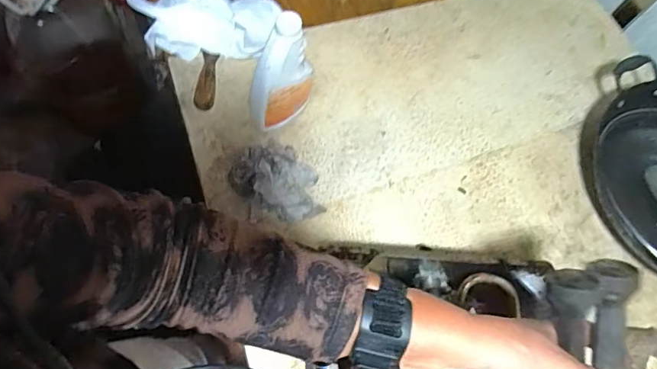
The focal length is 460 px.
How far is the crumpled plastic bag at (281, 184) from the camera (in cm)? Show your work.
Edge pixels: (228, 181), (317, 181)
Actual size ≈ 12.1 cm
Size in the image = 317 - 228 = 89 px
Distance = focal length * actual size / size in the image = 460 * 12.1 / 89 = 62.5 cm
